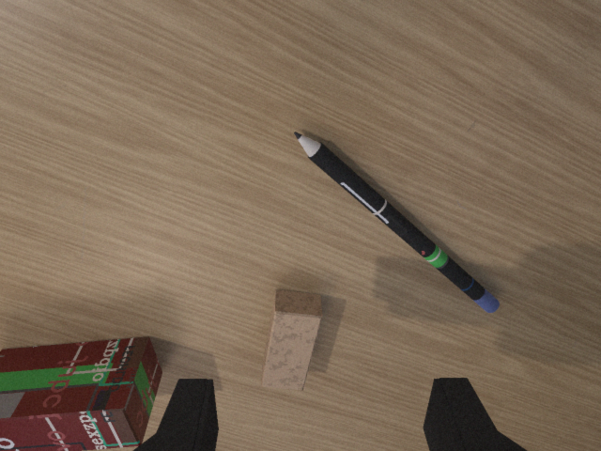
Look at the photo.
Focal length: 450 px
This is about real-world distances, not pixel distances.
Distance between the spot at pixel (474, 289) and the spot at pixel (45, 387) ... 20.7 cm
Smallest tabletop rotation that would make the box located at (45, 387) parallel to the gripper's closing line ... 6°
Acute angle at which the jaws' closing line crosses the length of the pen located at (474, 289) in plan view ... 42°
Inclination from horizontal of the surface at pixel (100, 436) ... 0°
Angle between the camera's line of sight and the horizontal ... 58°
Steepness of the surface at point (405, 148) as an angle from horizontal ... 0°
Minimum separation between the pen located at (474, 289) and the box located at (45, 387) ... 12.9 cm
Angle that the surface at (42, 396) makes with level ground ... 90°
